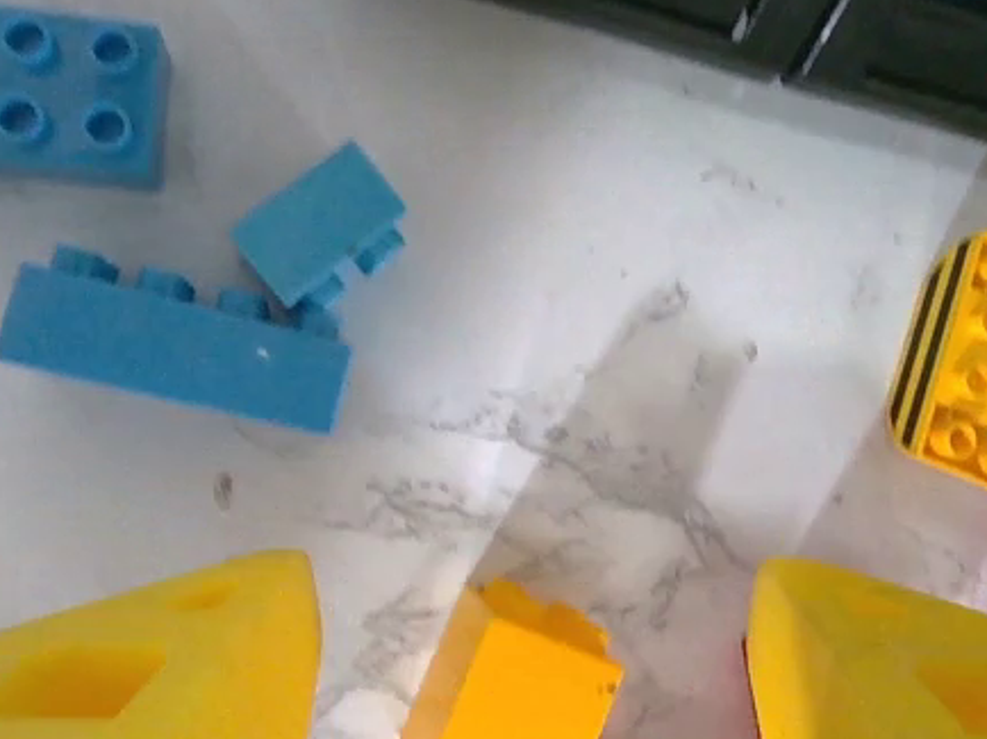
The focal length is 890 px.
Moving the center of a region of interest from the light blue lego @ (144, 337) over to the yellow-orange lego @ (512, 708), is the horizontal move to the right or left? Right.
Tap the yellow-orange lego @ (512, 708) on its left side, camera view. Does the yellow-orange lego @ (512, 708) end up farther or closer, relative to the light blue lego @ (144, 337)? Farther.
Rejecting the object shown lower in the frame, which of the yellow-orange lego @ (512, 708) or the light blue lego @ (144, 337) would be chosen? The light blue lego.
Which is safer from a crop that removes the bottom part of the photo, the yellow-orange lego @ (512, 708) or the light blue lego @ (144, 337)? The light blue lego.
